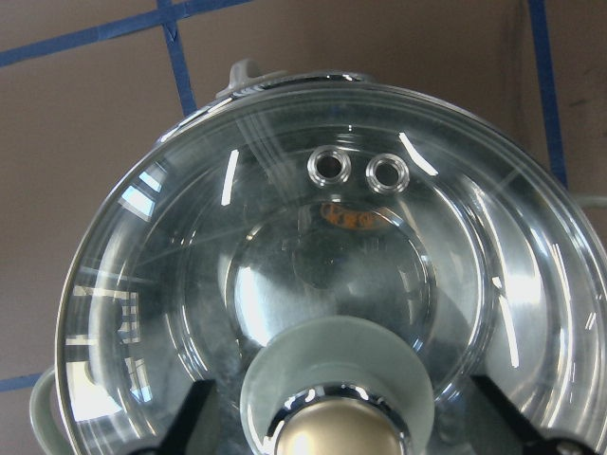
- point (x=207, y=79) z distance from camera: 30 cm
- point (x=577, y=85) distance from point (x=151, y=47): 29 cm
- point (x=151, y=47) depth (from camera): 30 cm
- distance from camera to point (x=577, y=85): 29 cm
